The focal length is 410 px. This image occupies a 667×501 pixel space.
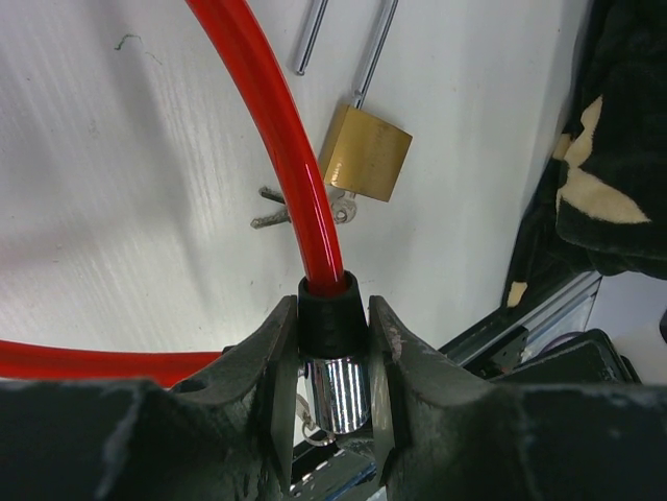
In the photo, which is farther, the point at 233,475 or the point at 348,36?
the point at 348,36

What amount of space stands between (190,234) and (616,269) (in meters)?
0.403

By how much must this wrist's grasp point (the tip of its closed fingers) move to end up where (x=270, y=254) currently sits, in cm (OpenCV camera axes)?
(-3.9, -1.7, 9.5)

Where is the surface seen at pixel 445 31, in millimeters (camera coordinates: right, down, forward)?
(67, -137, 254)

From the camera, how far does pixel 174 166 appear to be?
19.0 centimetres

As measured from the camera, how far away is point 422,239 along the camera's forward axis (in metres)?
0.327

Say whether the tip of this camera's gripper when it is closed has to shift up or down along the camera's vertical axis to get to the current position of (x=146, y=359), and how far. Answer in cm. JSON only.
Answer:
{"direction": "down", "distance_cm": 2.1}

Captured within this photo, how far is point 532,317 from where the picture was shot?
1.733ft

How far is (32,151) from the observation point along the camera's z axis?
156 mm

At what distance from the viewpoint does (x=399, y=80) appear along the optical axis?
0.249 metres

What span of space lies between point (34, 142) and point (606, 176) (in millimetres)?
387

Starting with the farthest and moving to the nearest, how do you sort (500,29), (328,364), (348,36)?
(500,29)
(348,36)
(328,364)

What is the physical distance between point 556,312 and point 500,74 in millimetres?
399

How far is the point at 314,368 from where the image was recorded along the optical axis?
0.442 ft

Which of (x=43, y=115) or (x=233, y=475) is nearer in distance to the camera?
(x=233, y=475)

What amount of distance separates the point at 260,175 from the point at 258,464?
172 millimetres

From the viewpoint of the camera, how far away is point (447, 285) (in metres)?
0.379

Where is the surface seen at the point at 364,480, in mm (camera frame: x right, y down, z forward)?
(25, 241, 422)

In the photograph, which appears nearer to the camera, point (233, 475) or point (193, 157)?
point (233, 475)

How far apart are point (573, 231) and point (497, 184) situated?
3.40 inches

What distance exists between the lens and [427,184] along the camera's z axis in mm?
303

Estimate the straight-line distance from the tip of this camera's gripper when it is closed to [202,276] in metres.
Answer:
0.103

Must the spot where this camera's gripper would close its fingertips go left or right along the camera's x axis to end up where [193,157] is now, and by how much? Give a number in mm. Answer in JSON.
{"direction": "left", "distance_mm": 68}

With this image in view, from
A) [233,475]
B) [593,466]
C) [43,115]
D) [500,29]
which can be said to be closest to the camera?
[593,466]

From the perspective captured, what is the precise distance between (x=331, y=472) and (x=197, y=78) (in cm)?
35.8

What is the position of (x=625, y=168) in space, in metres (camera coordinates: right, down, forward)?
(0.232, -0.066, 0.326)

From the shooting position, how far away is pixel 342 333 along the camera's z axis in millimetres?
129
